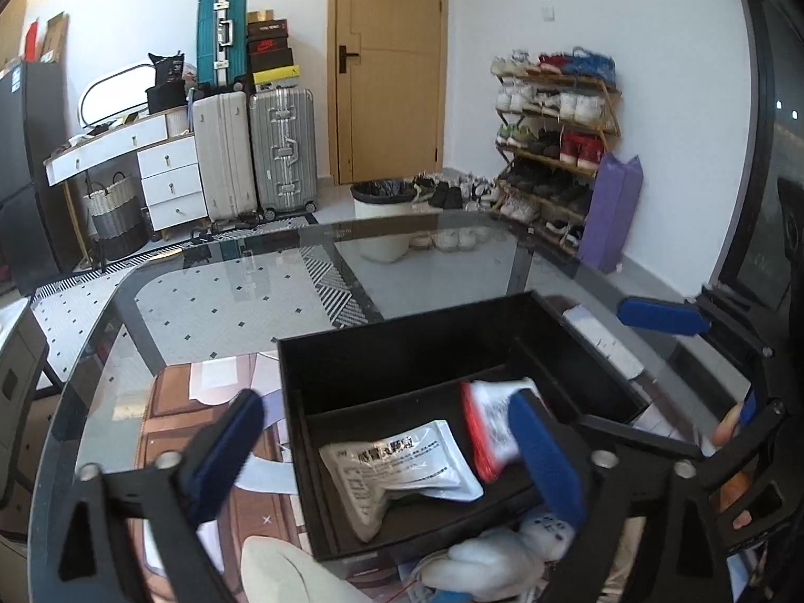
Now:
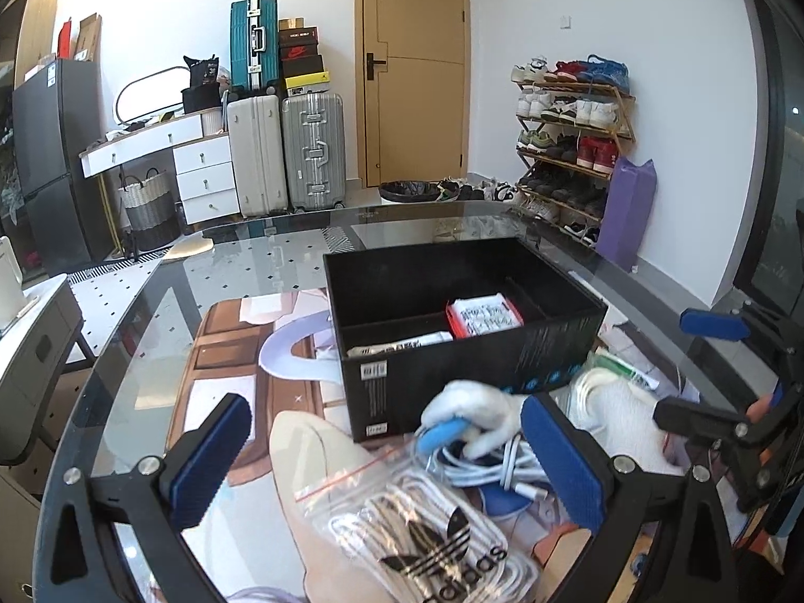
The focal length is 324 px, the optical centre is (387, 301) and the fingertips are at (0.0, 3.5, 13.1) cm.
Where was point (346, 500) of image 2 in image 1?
out of view
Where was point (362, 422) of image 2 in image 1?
[346, 553]
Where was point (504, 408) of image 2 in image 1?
[527, 567]
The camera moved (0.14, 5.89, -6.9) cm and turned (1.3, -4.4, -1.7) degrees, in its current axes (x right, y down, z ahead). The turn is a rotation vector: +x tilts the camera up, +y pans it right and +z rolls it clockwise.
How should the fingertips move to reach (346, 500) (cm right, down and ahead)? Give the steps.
In image 1: out of view, so can't triangulate
Estimated depth ~ 13.9 cm
Right of the camera ~ -2.1 cm
Down from the camera ~ 10.0 cm
Offset = (right, down, depth) - fingertips = (-2.1, 10.0, 13.9) - (0.0, 3.5, 13.1) = (-2.1, 6.5, 0.8) cm
If I closed now, would that point be between the fingertips? no
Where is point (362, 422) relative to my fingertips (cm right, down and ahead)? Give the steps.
In image 1: (346, 553)
Lens distortion: too large to triangulate
Estimated depth ~ 17.6 cm
Right of the camera ~ -1.5 cm
Down from the camera ~ 6.9 cm
Offset = (right, down, depth) - fingertips = (-1.5, 6.9, 17.6) - (0.0, 3.5, 13.1) = (-1.5, 3.4, 4.5) cm
If I closed now, would that point be between the fingertips? no
